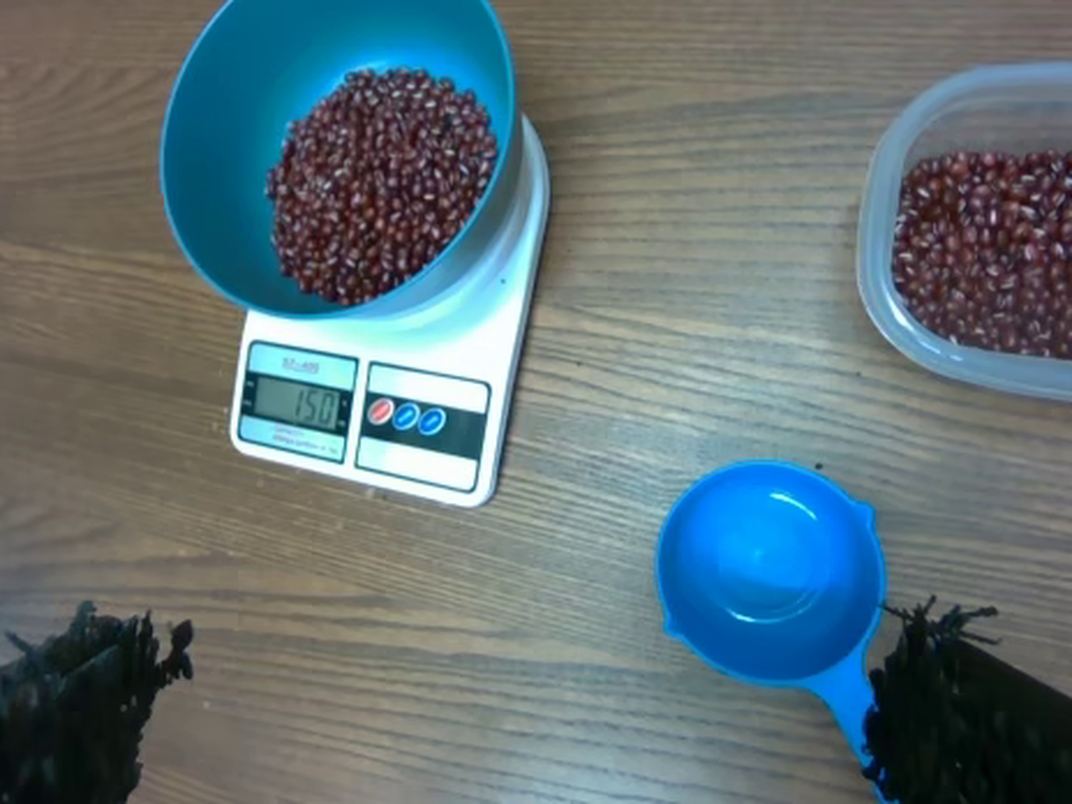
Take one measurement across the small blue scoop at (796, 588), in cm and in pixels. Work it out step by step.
True size ≈ 8.3 cm
Edges: (741, 678), (852, 500)
Apparent size = √((852 − 741)² + (678 − 500)²) = 210 px
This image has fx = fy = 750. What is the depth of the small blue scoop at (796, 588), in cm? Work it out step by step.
Distance = focal length × true size / apparent size = 750 × 8.3 / 210 = 29.6 cm
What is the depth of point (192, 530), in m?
0.428
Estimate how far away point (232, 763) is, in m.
0.403
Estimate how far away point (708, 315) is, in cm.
36.3
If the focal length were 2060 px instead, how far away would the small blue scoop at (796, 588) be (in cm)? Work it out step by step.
Distance = focal length × true size / apparent size = 2060 × 8.3 / 210 = 81.4 cm
